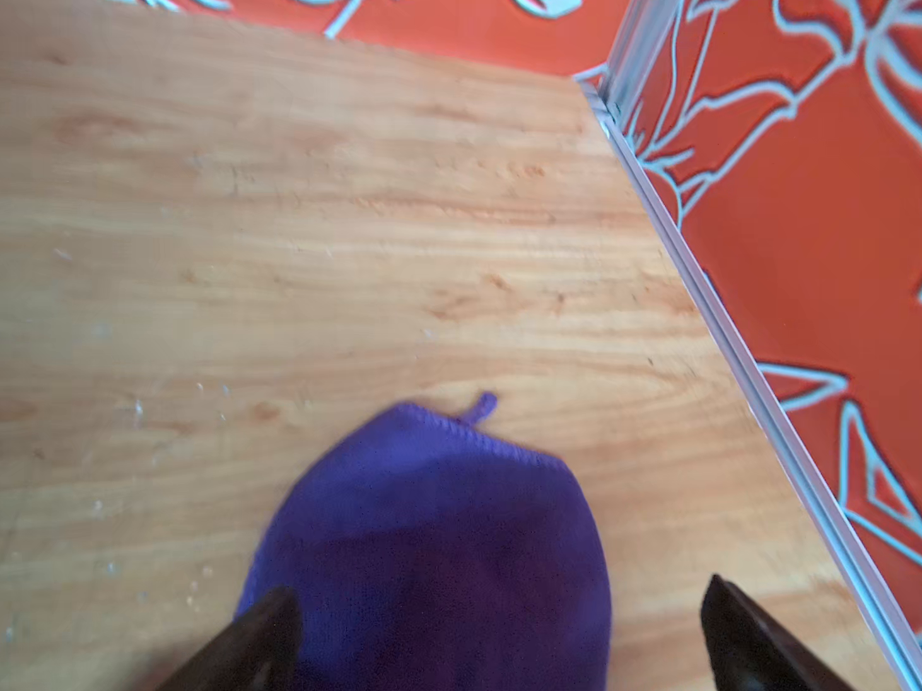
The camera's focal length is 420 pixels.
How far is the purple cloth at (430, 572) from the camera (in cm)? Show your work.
Physical size ≈ 13.7 cm
Edges: (249, 572), (607, 572)
Size in the image = 607 − 249 = 358 px
Depth = focal length × physical size / size in the image = 420 × 13.7 / 358 = 16.1 cm
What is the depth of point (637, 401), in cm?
24.0
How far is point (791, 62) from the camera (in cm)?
30.2
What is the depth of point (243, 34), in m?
0.336
